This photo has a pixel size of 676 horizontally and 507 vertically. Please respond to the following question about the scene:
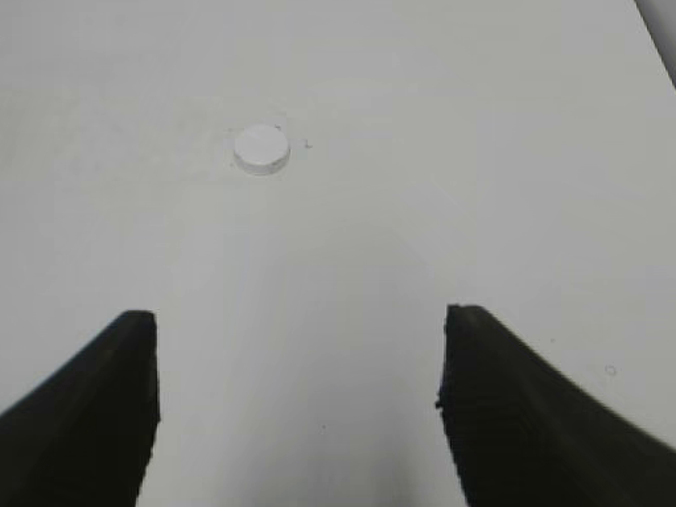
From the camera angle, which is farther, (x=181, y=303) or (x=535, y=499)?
(x=181, y=303)

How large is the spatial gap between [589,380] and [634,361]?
32 millimetres

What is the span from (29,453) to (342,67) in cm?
47.1

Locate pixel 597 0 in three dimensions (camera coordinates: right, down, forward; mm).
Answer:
(233, -228, 586)

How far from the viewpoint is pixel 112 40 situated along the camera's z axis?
20.10 inches

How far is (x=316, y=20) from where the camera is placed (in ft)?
1.785

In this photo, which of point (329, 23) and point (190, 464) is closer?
point (190, 464)

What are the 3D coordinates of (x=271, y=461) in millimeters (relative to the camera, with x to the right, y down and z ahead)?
(-34, 106, 338)

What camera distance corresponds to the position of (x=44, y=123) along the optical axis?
17.96 inches

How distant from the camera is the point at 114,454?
3.77 inches

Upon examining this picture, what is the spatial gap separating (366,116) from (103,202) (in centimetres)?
19.9

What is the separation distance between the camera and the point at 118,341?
102mm

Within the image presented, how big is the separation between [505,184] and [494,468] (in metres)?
0.377

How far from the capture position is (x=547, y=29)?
55.7 cm

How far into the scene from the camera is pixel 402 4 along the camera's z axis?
564 millimetres

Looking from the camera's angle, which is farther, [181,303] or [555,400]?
[181,303]

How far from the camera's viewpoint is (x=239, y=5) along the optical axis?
21.54 inches

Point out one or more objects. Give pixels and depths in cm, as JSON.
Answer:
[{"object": "cap", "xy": [263, 147], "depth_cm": 45.6}]
